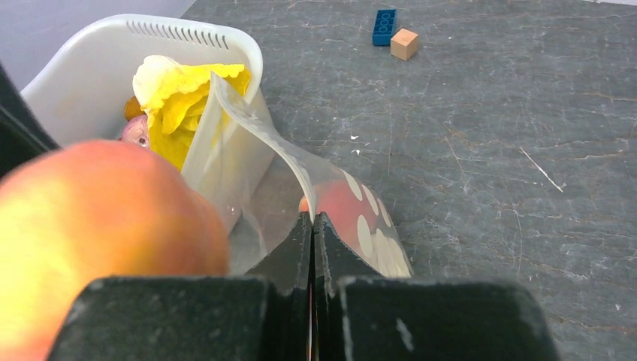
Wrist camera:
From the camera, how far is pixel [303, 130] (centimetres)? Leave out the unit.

48.1

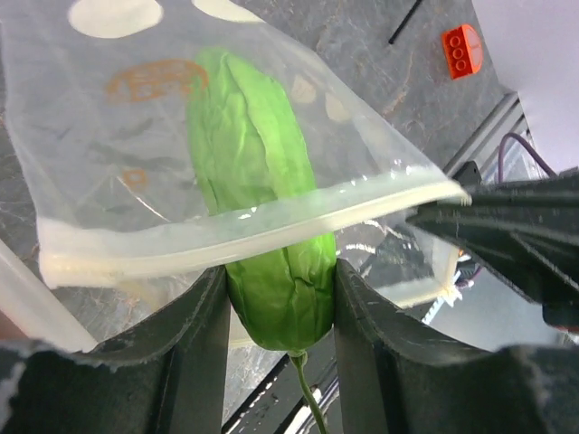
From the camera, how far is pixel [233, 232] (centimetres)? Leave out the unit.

12.2

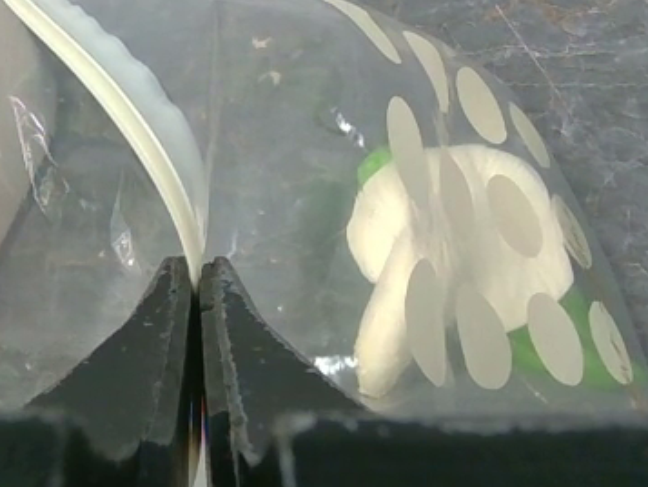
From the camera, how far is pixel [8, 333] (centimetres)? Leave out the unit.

36.7

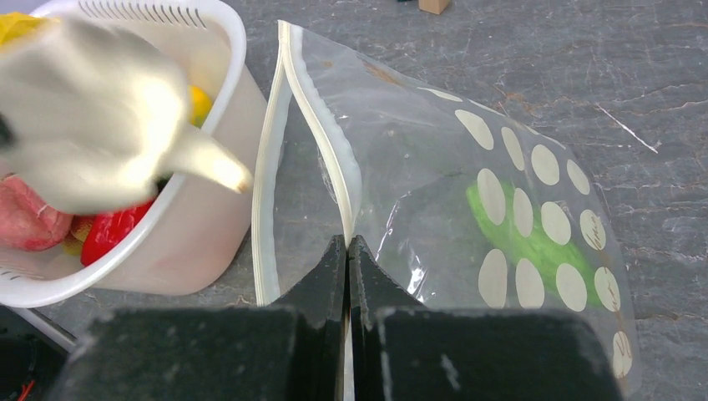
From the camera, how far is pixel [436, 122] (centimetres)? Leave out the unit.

21.9

